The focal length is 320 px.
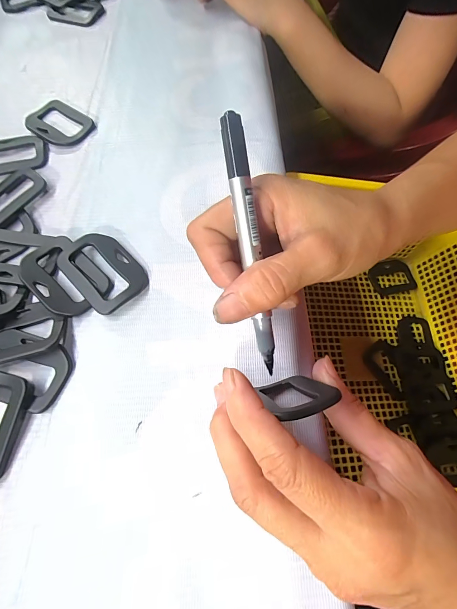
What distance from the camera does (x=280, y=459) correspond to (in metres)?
0.12

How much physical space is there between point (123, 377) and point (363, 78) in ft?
1.41

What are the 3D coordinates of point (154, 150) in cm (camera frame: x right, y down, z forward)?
(-6.4, -13.2, 27.0)

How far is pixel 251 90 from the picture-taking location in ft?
0.94

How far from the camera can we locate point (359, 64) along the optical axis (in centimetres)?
36.8

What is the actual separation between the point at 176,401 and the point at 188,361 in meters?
0.02

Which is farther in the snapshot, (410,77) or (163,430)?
(410,77)

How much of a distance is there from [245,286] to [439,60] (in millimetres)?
431

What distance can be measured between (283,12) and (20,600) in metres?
0.50

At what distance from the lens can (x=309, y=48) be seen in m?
0.34

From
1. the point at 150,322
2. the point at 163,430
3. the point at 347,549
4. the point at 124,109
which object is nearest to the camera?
the point at 347,549

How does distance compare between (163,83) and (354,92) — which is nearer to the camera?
(163,83)

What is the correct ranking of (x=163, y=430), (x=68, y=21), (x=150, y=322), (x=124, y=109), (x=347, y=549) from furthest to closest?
(x=68, y=21) → (x=124, y=109) → (x=150, y=322) → (x=163, y=430) → (x=347, y=549)

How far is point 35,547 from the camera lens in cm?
17.1

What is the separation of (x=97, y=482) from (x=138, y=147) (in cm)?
25.0

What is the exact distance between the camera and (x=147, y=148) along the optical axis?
272 mm

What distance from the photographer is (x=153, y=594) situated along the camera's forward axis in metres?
0.16

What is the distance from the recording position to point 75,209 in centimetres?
25.1

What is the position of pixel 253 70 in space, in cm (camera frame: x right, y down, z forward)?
(2.4, -22.5, 29.9)

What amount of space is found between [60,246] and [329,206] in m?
0.19

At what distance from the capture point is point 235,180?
14.0 centimetres

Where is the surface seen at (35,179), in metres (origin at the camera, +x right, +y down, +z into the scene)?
(-0.155, -0.100, 0.255)

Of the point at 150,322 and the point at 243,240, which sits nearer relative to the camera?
the point at 243,240
